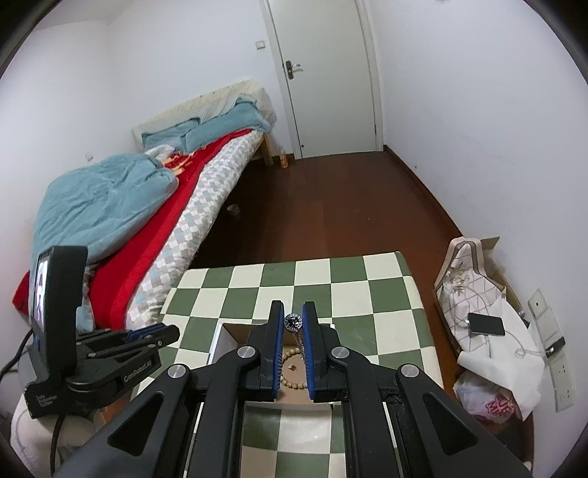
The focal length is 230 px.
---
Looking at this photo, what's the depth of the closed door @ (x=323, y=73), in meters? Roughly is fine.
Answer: 1.6
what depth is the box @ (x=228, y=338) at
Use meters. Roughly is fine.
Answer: 0.3
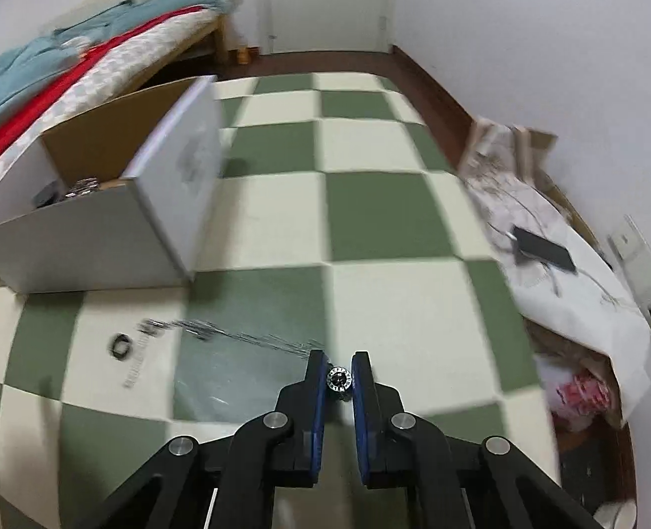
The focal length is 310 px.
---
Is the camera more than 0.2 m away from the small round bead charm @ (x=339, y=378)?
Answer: no
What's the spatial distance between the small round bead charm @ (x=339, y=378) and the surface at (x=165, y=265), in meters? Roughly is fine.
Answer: 0.1
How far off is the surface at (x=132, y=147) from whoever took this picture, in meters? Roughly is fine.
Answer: 0.2
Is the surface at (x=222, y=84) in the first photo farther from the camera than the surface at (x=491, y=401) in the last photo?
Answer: yes
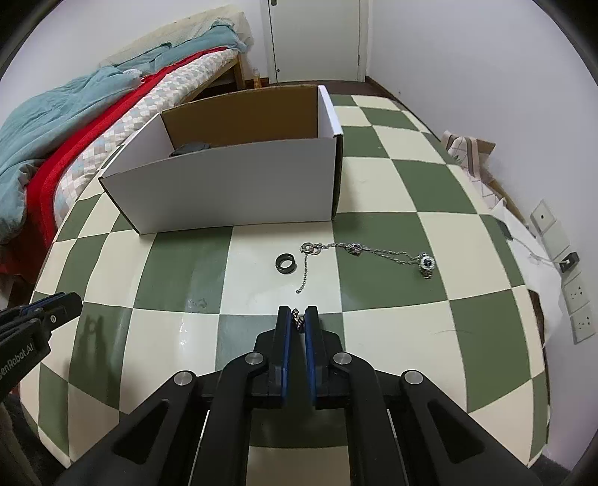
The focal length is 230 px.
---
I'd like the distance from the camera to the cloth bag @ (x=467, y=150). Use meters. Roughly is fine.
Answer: 0.5
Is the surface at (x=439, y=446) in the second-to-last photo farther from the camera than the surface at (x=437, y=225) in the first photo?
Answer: no
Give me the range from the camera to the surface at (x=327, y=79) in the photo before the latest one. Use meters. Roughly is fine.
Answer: 0.3
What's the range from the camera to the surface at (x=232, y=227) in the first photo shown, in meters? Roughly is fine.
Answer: 1.5
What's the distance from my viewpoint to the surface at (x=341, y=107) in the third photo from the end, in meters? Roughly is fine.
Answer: 1.8
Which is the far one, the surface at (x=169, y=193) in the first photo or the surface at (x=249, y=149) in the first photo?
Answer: surface at (x=249, y=149) in the first photo
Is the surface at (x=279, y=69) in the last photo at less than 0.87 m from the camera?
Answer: no
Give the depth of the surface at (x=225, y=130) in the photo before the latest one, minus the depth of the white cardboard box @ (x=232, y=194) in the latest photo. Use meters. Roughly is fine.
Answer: 0.1
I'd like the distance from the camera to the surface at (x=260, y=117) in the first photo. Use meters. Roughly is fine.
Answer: 1.7
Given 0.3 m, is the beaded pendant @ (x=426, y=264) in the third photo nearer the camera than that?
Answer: yes
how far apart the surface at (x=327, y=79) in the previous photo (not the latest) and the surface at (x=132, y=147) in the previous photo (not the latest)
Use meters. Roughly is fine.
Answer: 0.2
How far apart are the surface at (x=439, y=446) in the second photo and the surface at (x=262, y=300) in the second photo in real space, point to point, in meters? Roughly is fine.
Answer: 0.1
